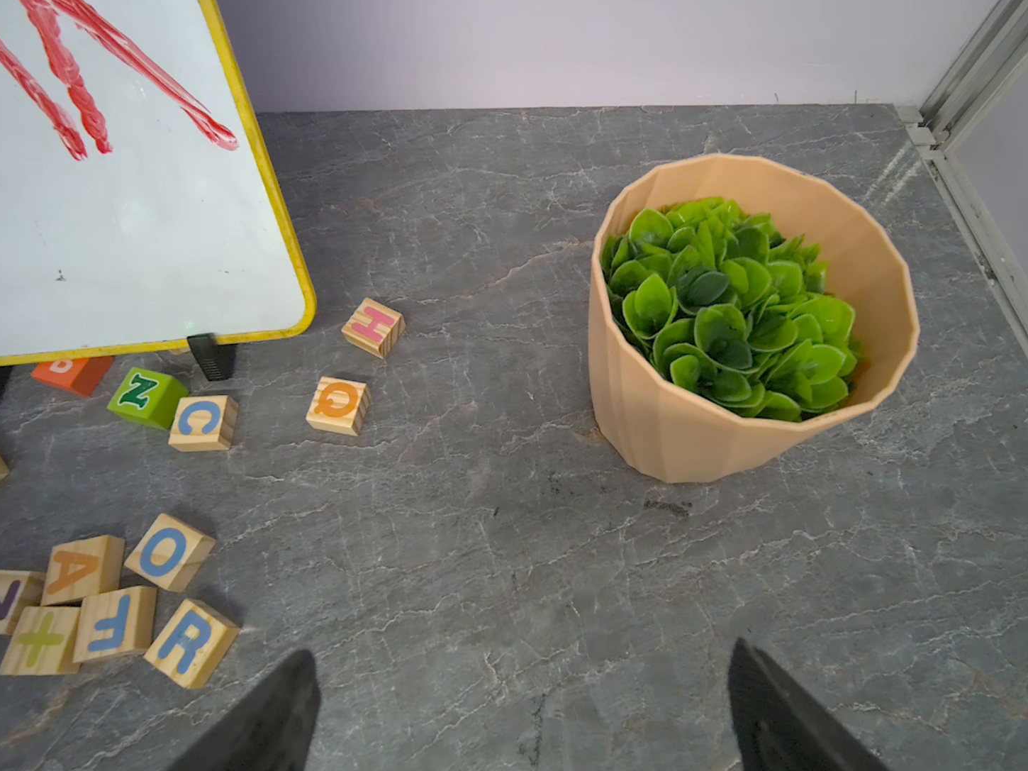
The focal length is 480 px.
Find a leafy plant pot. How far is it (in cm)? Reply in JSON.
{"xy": [669, 429], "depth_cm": 20.7}
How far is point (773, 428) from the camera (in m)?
0.18
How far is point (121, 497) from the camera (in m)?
0.29
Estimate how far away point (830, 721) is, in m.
0.07
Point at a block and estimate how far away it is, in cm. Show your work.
Pixel: (81, 569)
Edges: (76, 541), (87, 596)
Size in the image = sqrt((87 - 76)^2 + (596 - 541)^2) = 56 px
Real size ≈ 2.9 cm
Depth = focal length * real size / size in the image = 480 * 2.9 / 56 = 24.9 cm
